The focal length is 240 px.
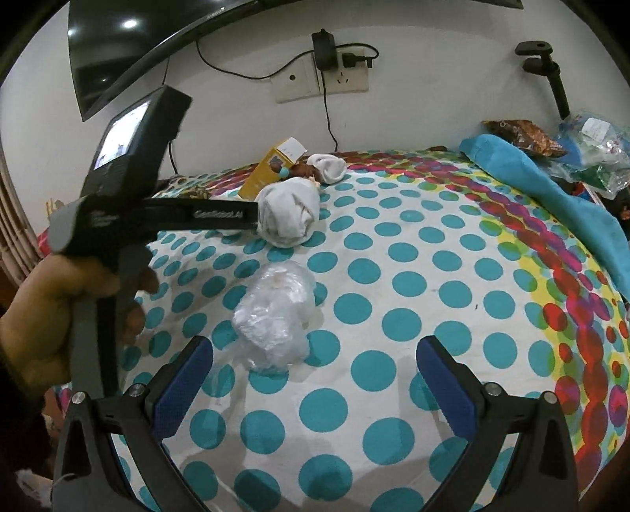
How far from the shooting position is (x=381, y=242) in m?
0.197

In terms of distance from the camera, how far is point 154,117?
0.095 meters

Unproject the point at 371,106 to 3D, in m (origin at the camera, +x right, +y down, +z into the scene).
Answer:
(0.099, -0.280, 0.346)

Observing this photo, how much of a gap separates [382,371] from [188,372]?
0.310ft

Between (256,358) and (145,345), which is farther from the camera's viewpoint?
(145,345)

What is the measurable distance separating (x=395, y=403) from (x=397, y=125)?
424mm

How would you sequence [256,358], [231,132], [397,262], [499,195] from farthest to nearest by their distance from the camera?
[231,132] > [499,195] > [397,262] > [256,358]

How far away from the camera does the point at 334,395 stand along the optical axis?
0.367 feet

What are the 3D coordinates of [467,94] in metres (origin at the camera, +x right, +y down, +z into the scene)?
(0.268, -0.304, 0.279)

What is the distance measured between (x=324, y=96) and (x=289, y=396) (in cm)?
43.1

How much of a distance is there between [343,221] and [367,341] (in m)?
0.130

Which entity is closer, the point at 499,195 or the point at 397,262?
the point at 397,262

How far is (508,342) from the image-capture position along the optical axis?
0.346 feet

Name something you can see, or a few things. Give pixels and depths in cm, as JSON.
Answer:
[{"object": "rolled white cloth", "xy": [289, 210], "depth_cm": 18.4}, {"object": "dotted tablecloth", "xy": [433, 275], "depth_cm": 15.9}]

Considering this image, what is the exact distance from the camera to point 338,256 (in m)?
0.193

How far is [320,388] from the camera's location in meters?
0.116

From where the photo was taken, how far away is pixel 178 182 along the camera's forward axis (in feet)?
1.603

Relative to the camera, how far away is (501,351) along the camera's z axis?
0.104 m
